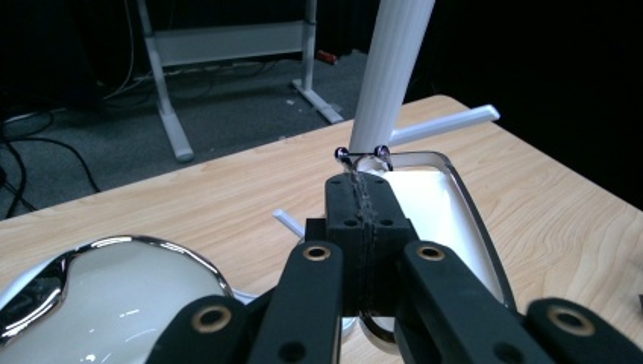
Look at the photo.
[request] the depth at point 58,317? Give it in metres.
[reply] About 0.200 metres from the camera.
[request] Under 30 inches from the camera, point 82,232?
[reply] Yes
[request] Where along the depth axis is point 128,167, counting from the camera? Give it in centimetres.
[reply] Looks like 130.2 centimetres.
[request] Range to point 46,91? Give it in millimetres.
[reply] Estimated at 1382 millimetres.
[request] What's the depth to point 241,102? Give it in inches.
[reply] Point 241,102 sits about 68.3 inches away.
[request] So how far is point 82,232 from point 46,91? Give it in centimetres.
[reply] Somewhere around 147.3 centimetres.
